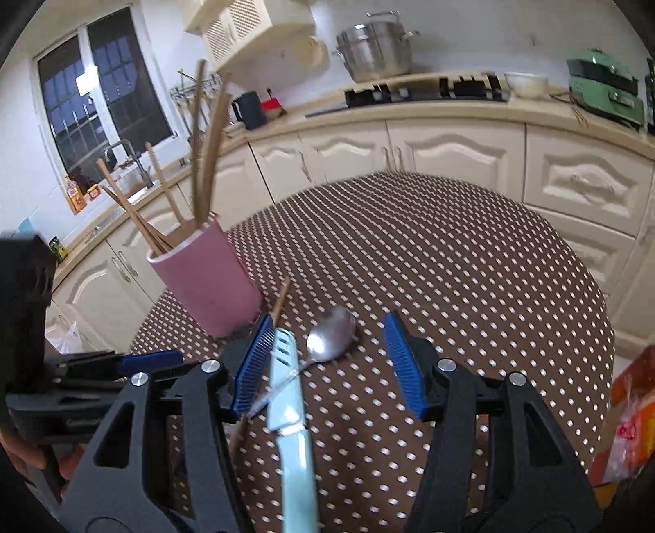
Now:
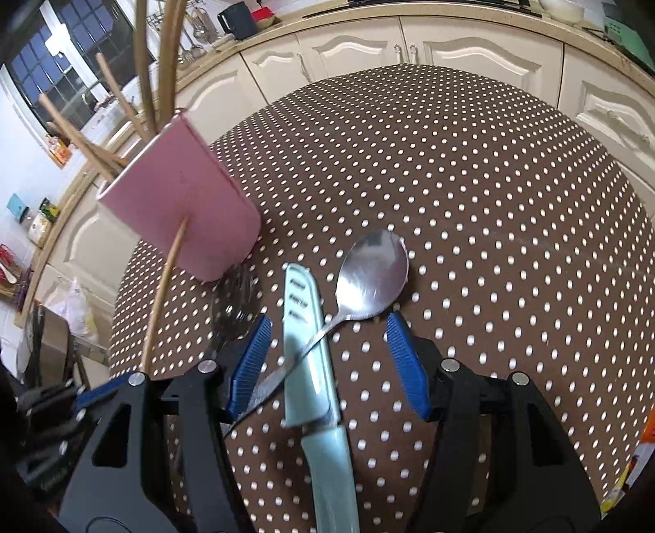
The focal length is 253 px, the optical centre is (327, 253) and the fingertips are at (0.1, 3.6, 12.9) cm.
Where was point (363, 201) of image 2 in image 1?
[336, 289]
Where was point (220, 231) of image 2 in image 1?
[230, 301]
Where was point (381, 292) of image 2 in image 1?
[338, 346]
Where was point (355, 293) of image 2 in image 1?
[321, 346]
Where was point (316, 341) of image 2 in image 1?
[294, 376]
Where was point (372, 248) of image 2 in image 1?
[335, 319]
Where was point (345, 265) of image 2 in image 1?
[316, 328]
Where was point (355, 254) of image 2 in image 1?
[324, 321]
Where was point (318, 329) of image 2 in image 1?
[295, 369]
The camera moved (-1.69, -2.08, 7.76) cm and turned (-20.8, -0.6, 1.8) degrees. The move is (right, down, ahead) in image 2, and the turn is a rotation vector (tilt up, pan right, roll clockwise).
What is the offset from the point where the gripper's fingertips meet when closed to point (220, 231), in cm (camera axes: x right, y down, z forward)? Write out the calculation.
Match in image 1: (230, 301)
Lens distortion: too large to triangulate
Depth by eye ≈ 16.3 cm
Right of the camera ≈ -7.5 cm
Down from the camera ≈ -1.5 cm
From the fingertips = (right, down, depth) - fingertips = (-7.5, -1.5, 16.3) - (0.1, 3.6, 12.9) = (-7.6, -5.1, 3.4) cm
Is that point where the fingertips would close? no
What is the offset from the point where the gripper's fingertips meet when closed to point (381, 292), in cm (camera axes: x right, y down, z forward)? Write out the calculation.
Match in image 1: (338, 346)
Lens distortion: too large to triangulate
Depth by eye ≈ 13.5 cm
Right of the camera = (x - centre x) * depth / focal length = (381 - 327) * 13.5 / 253 = 2.9 cm
Down from the camera = (y - centre y) * depth / focal length = (292 - 253) * 13.5 / 253 = 2.1 cm
From the fingertips = (right, down, depth) - fingertips = (2.9, 2.1, 13.5) - (0.1, 3.6, 12.9) = (2.8, -1.5, 0.6) cm
Is that point where the fingertips would close? maybe
